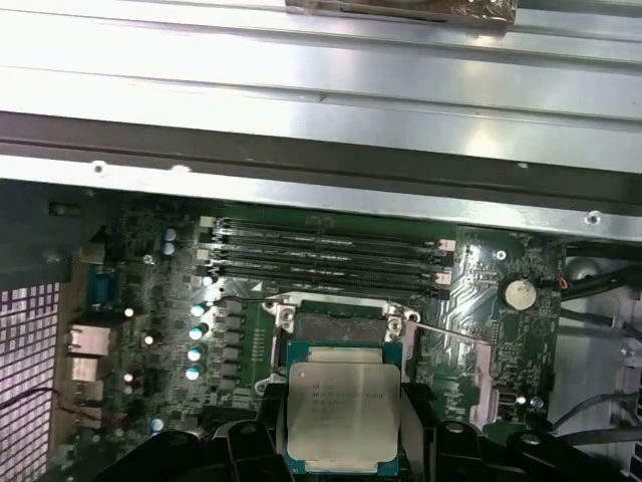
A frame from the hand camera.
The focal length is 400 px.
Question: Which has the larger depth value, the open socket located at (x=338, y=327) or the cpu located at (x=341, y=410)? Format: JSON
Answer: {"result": "open socket"}

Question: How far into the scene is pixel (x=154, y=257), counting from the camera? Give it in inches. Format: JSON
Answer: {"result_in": 10.4}

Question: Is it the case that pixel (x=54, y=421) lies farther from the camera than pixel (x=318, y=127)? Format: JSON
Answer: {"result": false}

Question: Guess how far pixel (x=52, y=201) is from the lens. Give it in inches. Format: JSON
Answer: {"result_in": 6.8}

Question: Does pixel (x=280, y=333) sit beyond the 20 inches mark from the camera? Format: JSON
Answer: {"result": false}

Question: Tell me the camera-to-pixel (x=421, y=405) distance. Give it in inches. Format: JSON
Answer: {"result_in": 5.1}

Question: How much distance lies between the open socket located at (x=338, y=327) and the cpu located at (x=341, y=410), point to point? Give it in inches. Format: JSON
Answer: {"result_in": 4.3}

